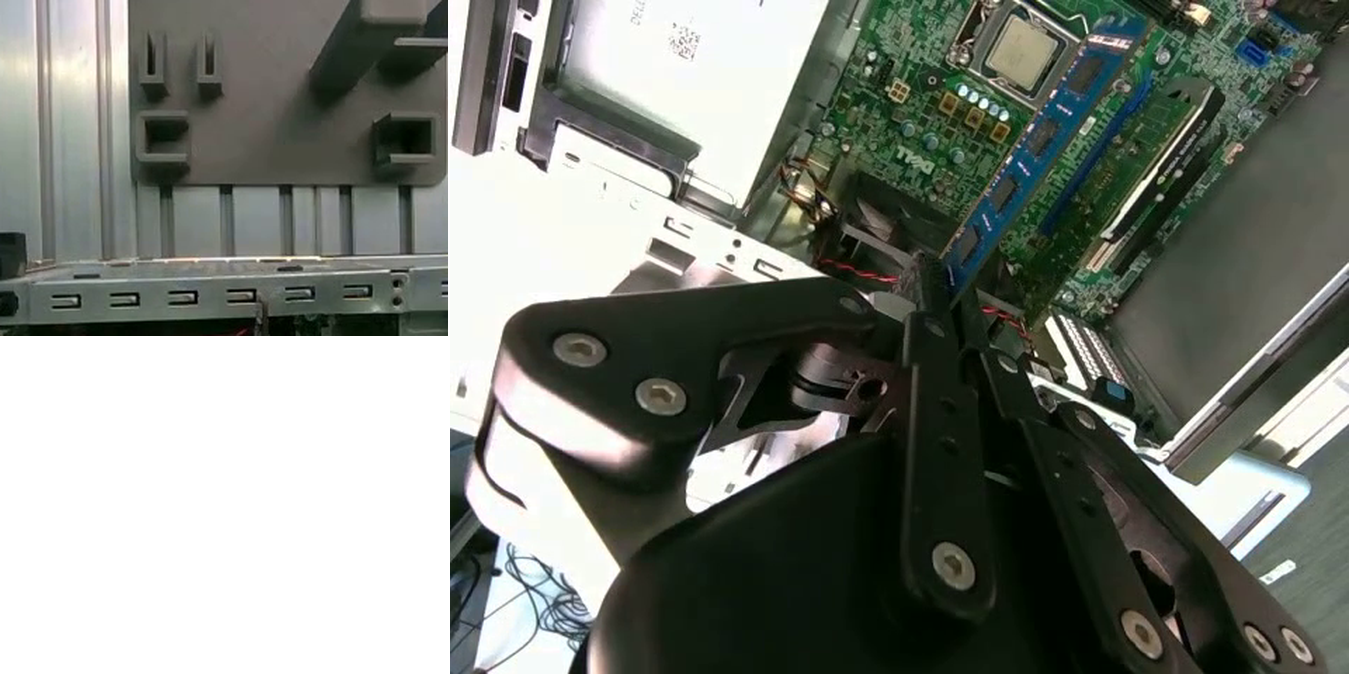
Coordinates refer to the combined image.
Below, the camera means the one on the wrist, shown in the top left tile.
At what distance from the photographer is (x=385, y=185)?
39.6 cm

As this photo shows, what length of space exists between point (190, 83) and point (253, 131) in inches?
2.03

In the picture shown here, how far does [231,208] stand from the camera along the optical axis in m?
0.397

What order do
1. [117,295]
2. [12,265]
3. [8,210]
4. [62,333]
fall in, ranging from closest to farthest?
[117,295], [12,265], [62,333], [8,210]

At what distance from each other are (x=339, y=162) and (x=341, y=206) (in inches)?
1.15

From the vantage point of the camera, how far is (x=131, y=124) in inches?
15.69

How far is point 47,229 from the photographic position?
390 mm

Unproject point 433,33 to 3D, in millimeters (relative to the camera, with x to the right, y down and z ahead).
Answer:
(131, -83, 387)

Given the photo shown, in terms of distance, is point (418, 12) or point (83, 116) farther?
point (83, 116)

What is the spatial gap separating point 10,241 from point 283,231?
191 mm

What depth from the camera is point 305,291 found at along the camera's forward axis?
0.729 ft

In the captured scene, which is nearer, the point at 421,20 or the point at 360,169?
the point at 421,20

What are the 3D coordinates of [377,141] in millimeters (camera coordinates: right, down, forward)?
(98, -17, 387)

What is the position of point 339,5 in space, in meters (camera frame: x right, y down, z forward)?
(0.075, -0.105, 0.405)

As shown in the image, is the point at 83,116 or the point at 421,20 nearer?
the point at 421,20

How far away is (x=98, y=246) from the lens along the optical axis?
0.389 m

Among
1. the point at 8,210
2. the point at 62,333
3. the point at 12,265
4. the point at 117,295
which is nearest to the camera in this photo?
the point at 117,295

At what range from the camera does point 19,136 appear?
15.68 inches

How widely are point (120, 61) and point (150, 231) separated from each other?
114mm

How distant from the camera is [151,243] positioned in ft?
1.280

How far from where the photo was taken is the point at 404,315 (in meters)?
0.234

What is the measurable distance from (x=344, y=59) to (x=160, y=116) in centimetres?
10.9
